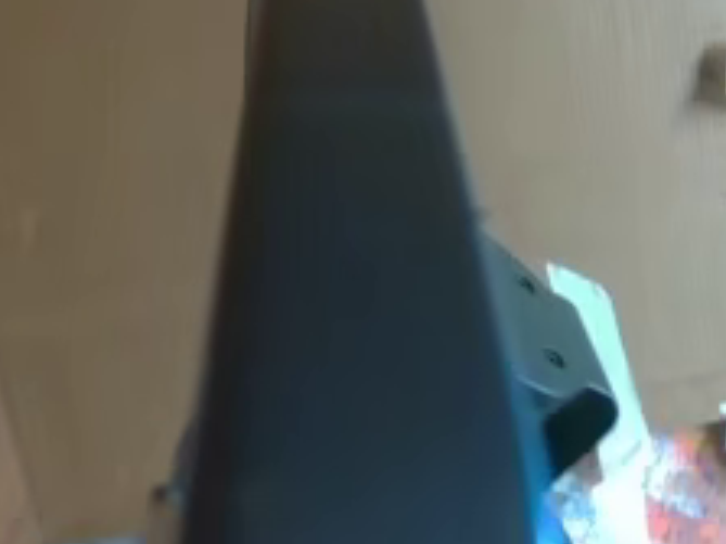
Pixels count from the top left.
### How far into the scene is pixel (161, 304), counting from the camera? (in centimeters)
96.6 cm

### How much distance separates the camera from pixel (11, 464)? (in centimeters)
94.7 cm

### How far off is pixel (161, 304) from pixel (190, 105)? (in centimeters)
18.3 cm

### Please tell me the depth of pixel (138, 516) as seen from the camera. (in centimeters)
100.4 cm

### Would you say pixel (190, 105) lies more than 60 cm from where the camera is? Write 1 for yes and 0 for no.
1

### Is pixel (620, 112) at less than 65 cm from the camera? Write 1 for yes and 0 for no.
0

